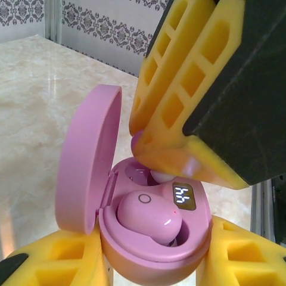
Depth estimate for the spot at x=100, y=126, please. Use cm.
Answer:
6.3 centimeters
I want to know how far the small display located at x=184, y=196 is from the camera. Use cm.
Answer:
8.9 centimeters
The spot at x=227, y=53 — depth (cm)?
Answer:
5.2 centimeters
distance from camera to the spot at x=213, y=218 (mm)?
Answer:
83 millimeters
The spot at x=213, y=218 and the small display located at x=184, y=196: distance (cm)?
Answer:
1.3 centimeters
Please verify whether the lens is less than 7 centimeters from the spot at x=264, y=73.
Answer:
yep
